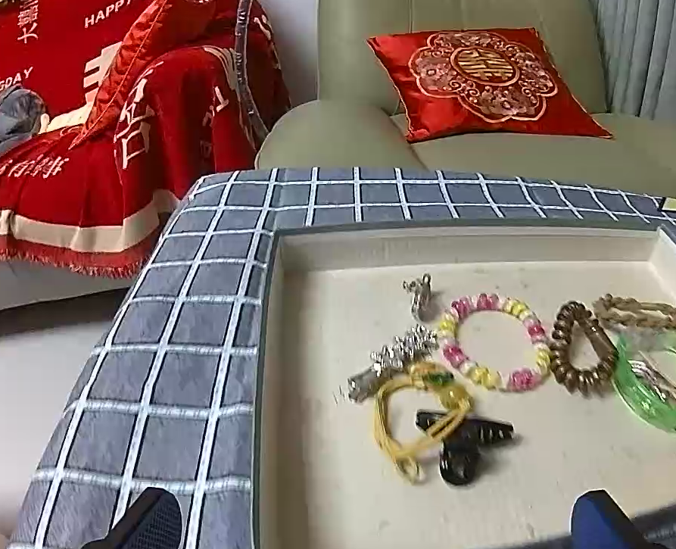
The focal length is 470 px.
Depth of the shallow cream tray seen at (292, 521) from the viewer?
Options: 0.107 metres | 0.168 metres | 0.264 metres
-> 0.168 metres
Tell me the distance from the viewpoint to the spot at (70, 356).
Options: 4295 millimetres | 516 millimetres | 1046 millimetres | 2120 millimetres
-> 1046 millimetres
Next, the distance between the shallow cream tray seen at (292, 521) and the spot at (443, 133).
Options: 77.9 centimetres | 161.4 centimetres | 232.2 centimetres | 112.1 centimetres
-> 77.9 centimetres
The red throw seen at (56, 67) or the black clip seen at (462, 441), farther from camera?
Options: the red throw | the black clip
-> the red throw
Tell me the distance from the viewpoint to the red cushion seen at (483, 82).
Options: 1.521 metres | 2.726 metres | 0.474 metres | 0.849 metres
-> 0.849 metres
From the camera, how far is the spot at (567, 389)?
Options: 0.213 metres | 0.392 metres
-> 0.213 metres
